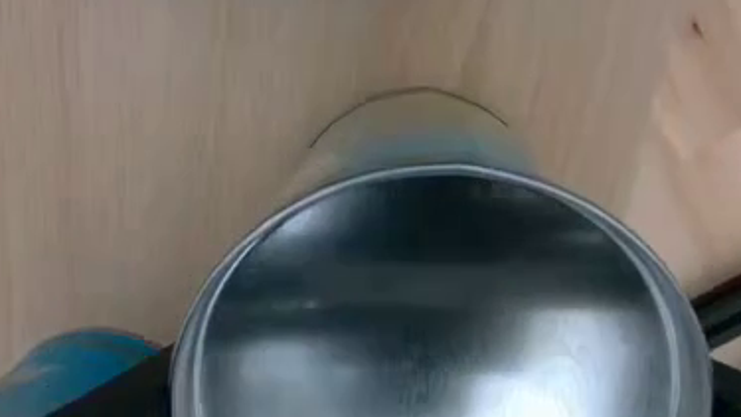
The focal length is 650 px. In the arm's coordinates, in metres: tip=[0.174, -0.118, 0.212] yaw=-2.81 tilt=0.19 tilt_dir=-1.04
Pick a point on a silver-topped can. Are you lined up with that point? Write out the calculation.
Silver-topped can: at (437, 398)
Going straight down, the gripper lands at: (425, 352)
Error right in the picture ≈ 0.000 m
Error up in the picture ≈ 0.003 m
Picture right, in the arm's axes = (cos(yaw), sin(yaw)) = (cos(-2.81), sin(-2.81)) = (-0.946, -0.326)
Picture up, in the arm's axes = (-sin(yaw), cos(yaw)) = (0.326, -0.946)
Move = error right * picture right + error up * picture up = 0.000 * (-0.946, -0.326) + 0.003 * (0.326, -0.946) = (0.001, -0.003) m
New position = tip + move = (0.174, -0.118) + (0.001, -0.003) = (0.175, -0.121) m
Distance to move = sqrt(0.001^2 + (-0.003)^2) = 0.003 m
Lined up (within 0.02 m)? 0.003 < 0.02, so yes
